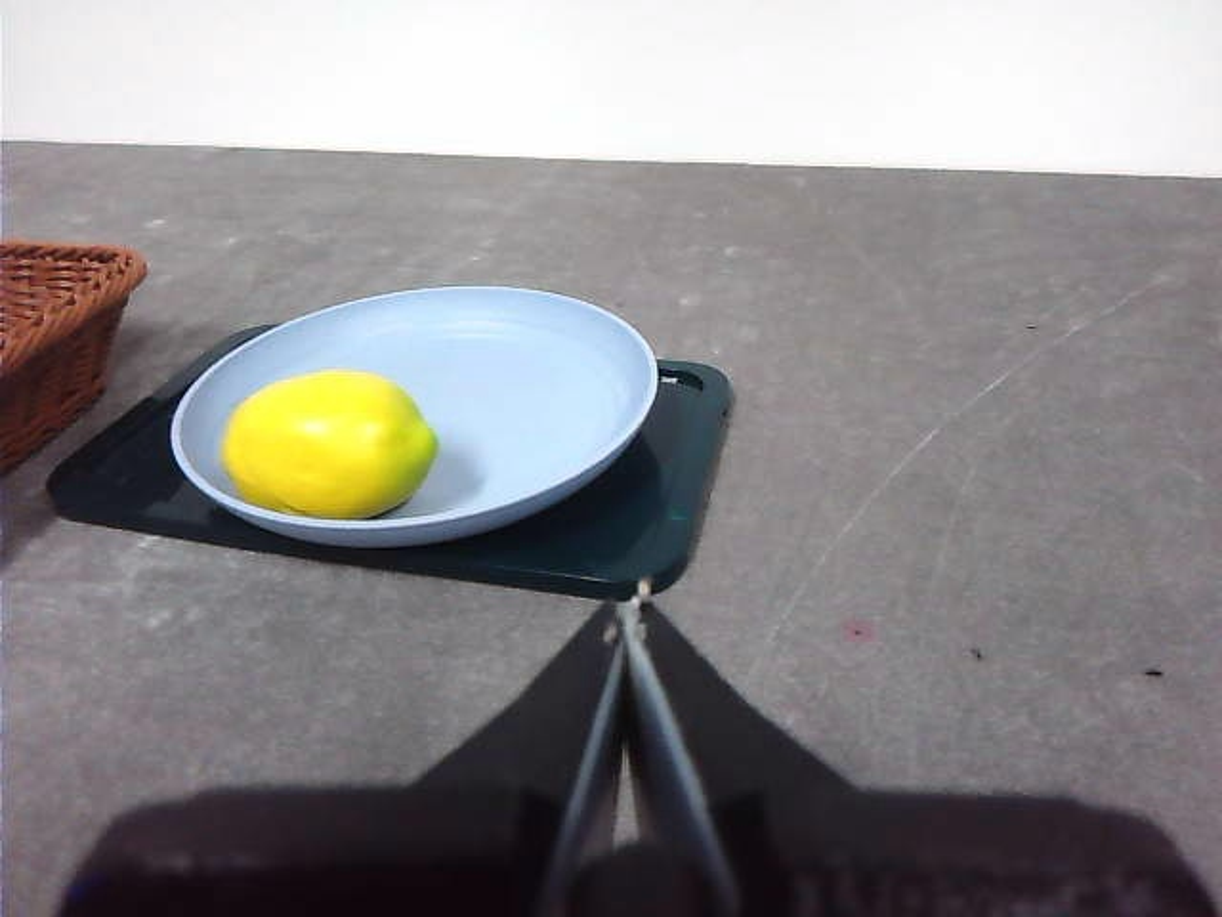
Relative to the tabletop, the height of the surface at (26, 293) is 0.04 m.
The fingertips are 0.12 m off the tabletop.
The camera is 0.21 m above the tabletop.
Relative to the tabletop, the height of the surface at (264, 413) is 0.06 m.
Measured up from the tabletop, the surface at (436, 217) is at 0.00 m.
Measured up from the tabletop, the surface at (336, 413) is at 0.06 m.
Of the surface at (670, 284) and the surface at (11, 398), the surface at (11, 398) is higher.
